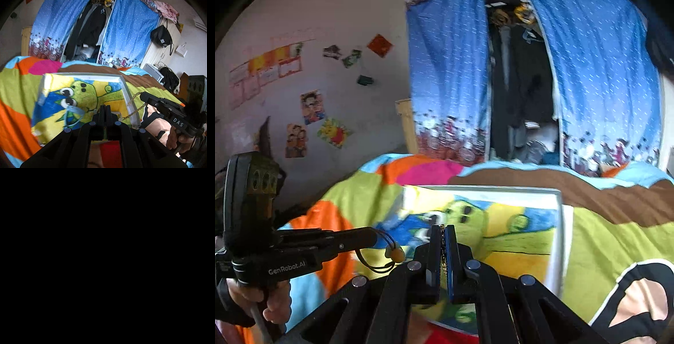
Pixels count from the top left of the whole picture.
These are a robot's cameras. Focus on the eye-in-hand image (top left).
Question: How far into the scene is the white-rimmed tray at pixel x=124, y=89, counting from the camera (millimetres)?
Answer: about 360 mm

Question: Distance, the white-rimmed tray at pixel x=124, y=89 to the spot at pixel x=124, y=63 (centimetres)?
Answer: about 76.5 cm

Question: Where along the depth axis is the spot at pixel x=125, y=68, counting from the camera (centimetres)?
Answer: about 76.6 cm

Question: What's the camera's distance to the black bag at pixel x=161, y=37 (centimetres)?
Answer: about 72.2 cm

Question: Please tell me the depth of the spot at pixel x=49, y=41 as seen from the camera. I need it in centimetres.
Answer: about 68.3 cm

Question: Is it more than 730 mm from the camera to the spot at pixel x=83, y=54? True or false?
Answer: true

